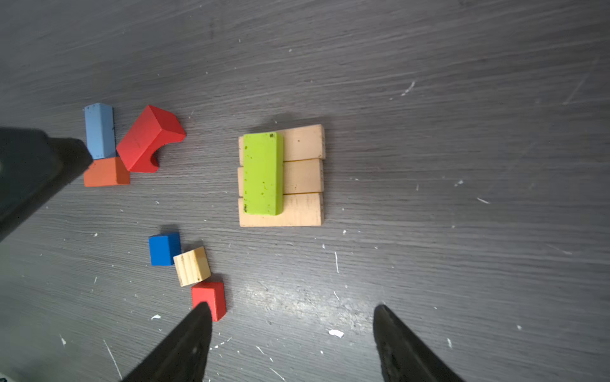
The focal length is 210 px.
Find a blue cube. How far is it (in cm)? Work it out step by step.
Pixel: (164, 249)
Opposite edges: (149, 251), (180, 248)
Span in pixels = sqrt((180 - 149)^2 + (251 - 248)^2) = 31 px
Real span ≈ 3.3 cm
Distance = focal length * real span / span in pixels = 210 * 3.3 / 31 = 22.4 cm
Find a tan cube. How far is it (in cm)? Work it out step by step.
Pixel: (193, 266)
Opposite edges: (177, 271), (208, 262)
Span in pixels = sqrt((208 - 177)^2 + (271 - 262)^2) = 32 px
Real span ≈ 3.3 cm
Distance = focal length * real span / span in pixels = 210 * 3.3 / 32 = 21.7 cm
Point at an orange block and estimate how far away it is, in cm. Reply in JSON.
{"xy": [105, 172], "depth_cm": 24.9}
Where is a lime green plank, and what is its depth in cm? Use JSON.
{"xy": [262, 174], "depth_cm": 16.5}
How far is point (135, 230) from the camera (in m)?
0.26
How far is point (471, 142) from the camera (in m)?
0.14
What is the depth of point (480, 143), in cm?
14.1
